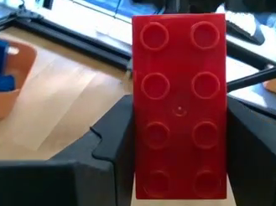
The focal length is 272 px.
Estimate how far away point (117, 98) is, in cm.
56.6
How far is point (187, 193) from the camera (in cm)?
9.3
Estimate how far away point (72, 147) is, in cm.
6.6
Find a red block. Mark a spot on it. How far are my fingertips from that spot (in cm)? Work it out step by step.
Where the fingertips would meet: at (177, 112), depth ≈ 11.0 cm
Red block: at (180, 104), depth ≈ 9.2 cm
Forward = object depth - fingertip depth = 9.2 - 11.0 = -1.8 cm
Right of the fingertips ≈ -0.1 cm
Down from the fingertips ≈ -0.6 cm
Distance = sqrt(forward^2 + right^2 + down^2) = sqrt((-1.8)^2 + (-0.1)^2 + (-0.6)^2) = 1.9 cm
